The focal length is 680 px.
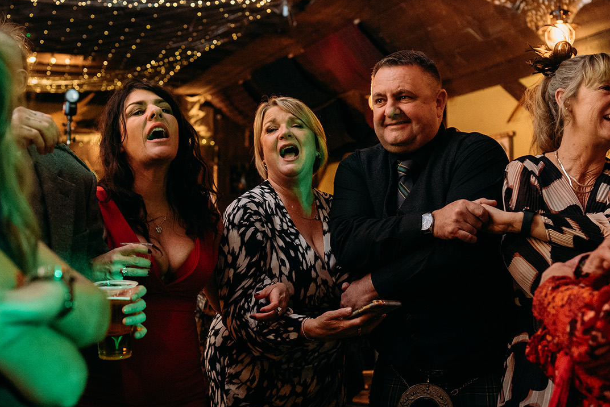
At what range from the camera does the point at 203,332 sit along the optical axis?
3.65m

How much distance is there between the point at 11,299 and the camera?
2.47 ft

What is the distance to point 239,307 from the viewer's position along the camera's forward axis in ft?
7.33

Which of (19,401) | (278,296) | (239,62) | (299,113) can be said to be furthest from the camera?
(239,62)

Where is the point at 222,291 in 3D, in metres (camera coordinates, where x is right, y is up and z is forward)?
(-0.28, -0.30, 2.30)

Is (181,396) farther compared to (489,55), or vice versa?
(489,55)

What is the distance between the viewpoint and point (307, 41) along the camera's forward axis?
26.2ft

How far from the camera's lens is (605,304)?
4.40ft

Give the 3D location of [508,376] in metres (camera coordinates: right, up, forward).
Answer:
(0.55, -0.47, 1.89)

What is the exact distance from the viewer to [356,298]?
2108 mm

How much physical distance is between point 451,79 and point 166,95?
5.01 m

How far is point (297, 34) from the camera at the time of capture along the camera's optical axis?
782 centimetres

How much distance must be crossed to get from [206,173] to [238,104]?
8123 millimetres

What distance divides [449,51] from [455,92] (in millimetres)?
476

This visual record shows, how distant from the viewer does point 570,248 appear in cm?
174

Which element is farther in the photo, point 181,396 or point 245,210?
point 245,210

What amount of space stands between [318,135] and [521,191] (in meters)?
0.95

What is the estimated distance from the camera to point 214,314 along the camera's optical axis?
320cm

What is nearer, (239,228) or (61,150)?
(61,150)

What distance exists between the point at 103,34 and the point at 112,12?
1.00 metres

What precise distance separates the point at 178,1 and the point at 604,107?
4.27 metres

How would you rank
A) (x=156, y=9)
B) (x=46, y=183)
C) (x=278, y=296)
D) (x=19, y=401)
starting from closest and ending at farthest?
1. (x=19, y=401)
2. (x=46, y=183)
3. (x=278, y=296)
4. (x=156, y=9)

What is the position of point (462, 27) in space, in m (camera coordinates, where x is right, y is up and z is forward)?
(1.40, 1.57, 6.08)
